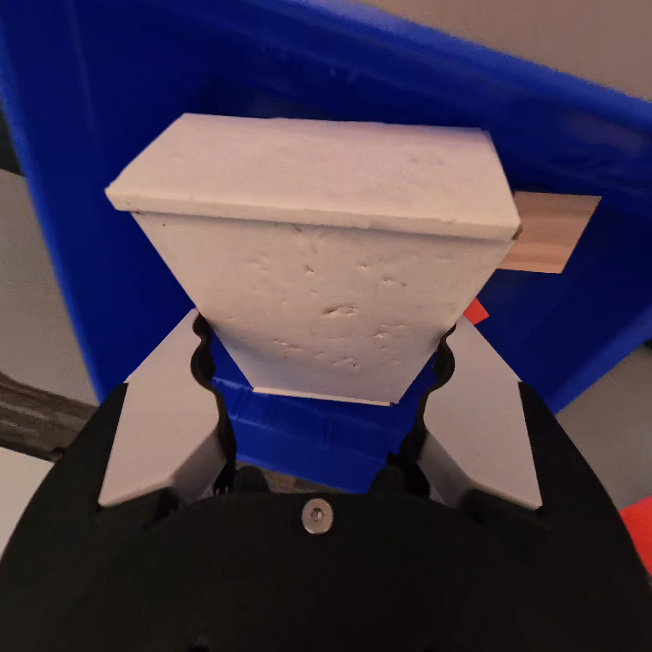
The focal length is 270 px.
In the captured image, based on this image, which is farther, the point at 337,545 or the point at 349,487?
the point at 349,487

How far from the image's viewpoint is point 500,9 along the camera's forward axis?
128 millimetres

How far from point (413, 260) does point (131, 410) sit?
0.089 meters

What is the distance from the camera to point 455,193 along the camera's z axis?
0.225 ft

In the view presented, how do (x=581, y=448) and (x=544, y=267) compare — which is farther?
(x=581, y=448)

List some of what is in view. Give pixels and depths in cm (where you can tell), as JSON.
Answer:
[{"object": "red cube", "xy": [476, 310]}, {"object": "plain wooden cube", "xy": [543, 240], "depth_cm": 14.2}, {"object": "closed white mailer box", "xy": [317, 282], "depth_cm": 9.1}, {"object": "blue bin", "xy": [141, 106], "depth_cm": 12.3}]

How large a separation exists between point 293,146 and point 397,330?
0.073m

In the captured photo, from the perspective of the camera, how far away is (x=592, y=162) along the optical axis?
0.101 m

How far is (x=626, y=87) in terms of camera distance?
13.6 cm

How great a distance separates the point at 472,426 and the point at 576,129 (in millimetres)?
93

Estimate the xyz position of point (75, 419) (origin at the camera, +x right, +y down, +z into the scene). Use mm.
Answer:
(-1636, 613, 1787)

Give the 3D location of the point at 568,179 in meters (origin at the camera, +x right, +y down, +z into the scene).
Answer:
(0.112, -0.068, 0.126)

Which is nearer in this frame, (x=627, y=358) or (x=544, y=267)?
(x=544, y=267)

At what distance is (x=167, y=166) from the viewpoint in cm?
7.3

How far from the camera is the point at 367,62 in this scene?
83 mm

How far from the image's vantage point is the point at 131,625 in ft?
0.128

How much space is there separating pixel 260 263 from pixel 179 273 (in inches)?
1.20

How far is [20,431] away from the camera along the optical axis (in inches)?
78.57
